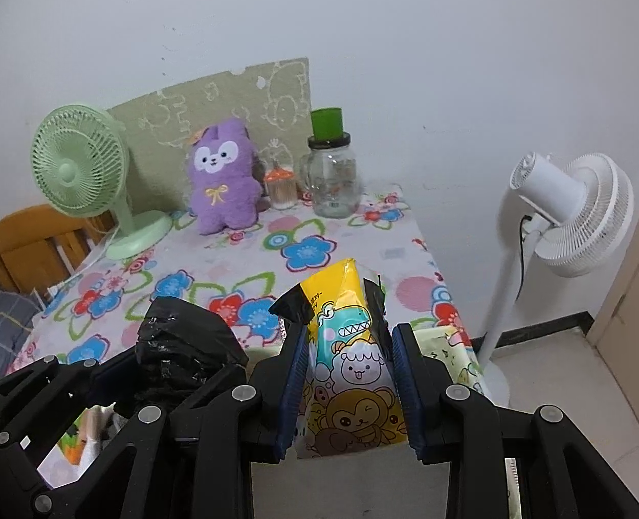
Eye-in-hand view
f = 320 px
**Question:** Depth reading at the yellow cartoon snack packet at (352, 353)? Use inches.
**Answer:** Maybe 4.1 in.

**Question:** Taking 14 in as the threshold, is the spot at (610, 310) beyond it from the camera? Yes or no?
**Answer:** yes

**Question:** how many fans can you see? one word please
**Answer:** two

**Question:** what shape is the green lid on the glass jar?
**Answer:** round, like a short cylinder

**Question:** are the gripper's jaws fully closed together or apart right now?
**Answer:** apart, with a packet between them

